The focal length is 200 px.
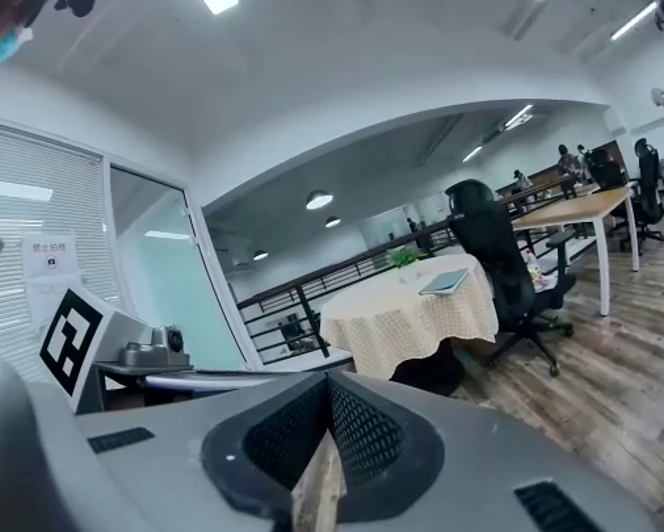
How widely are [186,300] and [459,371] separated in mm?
2253

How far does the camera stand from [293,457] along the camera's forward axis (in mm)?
68

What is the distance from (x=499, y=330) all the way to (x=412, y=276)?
68.7 cm

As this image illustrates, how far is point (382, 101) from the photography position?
5.641ft

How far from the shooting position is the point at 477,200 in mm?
853

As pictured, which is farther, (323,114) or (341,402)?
(323,114)

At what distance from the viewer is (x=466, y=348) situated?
1.279 metres

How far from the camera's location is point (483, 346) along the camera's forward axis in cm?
120.6

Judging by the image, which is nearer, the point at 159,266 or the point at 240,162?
the point at 159,266

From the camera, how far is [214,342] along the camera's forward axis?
163.9 centimetres

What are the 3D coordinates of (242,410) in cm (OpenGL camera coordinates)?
(-3.3, -5.4, -5.9)

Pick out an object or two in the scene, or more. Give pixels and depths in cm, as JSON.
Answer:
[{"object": "notebook", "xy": [445, 281], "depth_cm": 75.9}]

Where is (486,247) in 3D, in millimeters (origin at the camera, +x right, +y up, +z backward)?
(877, 112, -965)

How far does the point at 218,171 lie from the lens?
1917 mm

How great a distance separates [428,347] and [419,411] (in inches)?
30.49

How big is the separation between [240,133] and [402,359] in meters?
2.532

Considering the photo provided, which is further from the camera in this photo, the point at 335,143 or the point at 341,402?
the point at 335,143

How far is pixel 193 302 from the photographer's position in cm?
160.1
